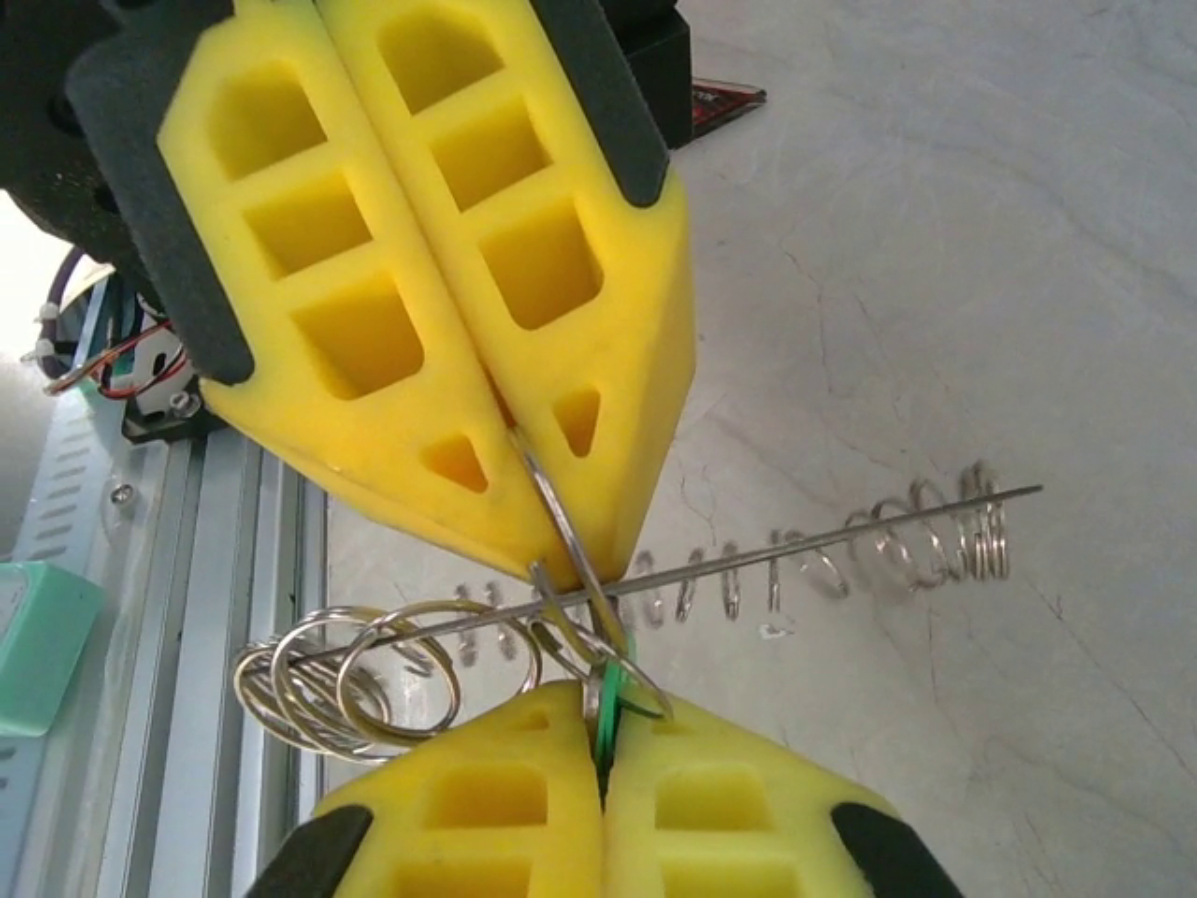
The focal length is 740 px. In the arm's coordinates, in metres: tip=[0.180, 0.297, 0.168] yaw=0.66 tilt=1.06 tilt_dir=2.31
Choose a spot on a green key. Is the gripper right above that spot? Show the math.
Green key: pixel (612, 698)
Where the gripper would land: (670, 855)
Offset right in the picture ≈ 0.003 m
Offset up in the picture ≈ 0.000 m
Picture right, in the arm's axes = (cos(yaw), sin(yaw)) = (cos(0.66), sin(0.66)) = (0.790, 0.613)
Picture up, in the arm's axes = (-sin(yaw), cos(yaw)) = (-0.613, 0.790)
Move = offset right × picture right + offset up × picture up = 0.003 × (0.790, 0.613) + 0.000 × (-0.613, 0.790) = (0.002, 0.002) m
Target = tip + move = (0.180, 0.297) + (0.002, 0.002) = (0.182, 0.299) m
Length of the move = √(0.002² + 0.002²) = 0.003 m
Lined up (within 0.02 m)? 0.003 < 0.02, so yes
